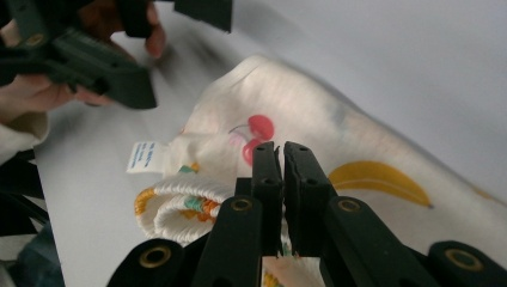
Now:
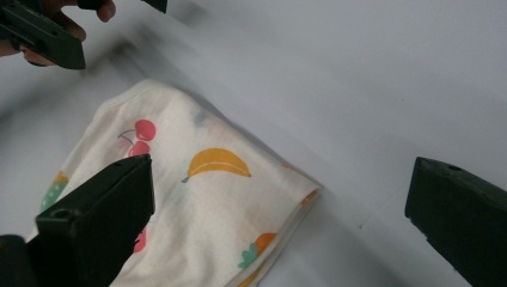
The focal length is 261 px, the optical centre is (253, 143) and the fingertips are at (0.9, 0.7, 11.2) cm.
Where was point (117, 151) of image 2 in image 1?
[230, 149]
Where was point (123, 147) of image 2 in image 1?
[236, 145]
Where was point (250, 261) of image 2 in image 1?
out of view
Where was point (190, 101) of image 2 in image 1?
[321, 90]
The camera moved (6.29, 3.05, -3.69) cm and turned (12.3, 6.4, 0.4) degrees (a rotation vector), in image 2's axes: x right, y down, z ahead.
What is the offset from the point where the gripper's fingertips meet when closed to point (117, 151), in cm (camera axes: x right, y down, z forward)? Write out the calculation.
Match in image 1: (230, 149)
Lens distortion: small
With the camera's turn undone = (230, 149) rotated by (-12.3, -6.4, -0.4) degrees = (199, 207)
Disparity in x = 199 - 117 = 82 px
Pixels from centre = 199 - 253 = -54 px
Depth = (focal length · move right - pixels from centre · move ahead) / disparity = (261 · 6.29 - (-54) · (-3.69)) / 82 = (1641.69 - 199.26) / 82 = 1442.43 / 82 = 17.6 cm
Right of the camera = (x - centre x) · depth / focal length = (117 - 253) · 17.6 / 261 = -9.2 cm
Down from the camera = (y - centre y) · depth / focal length = (151 - 143) · 17.6 / 261 = 0.5 cm
Offset = (right, down, depth) - fingertips = (-9.2, 0.5, 17.6) - (0.9, 0.7, 11.2) = (-10.1, -0.2, 6.4) cm
Between the fingers? no
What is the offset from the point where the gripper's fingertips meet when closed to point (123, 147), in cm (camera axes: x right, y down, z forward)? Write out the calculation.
Match in image 1: (236, 145)
Lens distortion: small
With the camera's turn undone = (236, 145) rotated by (-12.3, -6.4, -0.4) degrees = (206, 203)
Disparity in x = 206 - 123 = 83 px
Pixels from centre = 206 - 253 = -47 px
Depth = (focal length · move right - pixels from centre · move ahead) / disparity = (261 · 6.29 - (-47) · (-3.69)) / 83 = (1641.69 - 173.43) / 83 = 1468.26 / 83 = 17.7 cm
Right of the camera = (x - centre x) · depth / focal length = (123 - 253) · 17.7 / 261 = -8.8 cm
Down from the camera = (y - centre y) · depth / focal length = (147 - 143) · 17.7 / 261 = 0.3 cm
Offset = (right, down, depth) - fingertips = (-8.8, 0.3, 17.7) - (0.9, 0.7, 11.2) = (-9.7, -0.4, 6.5) cm
Between the fingers? no
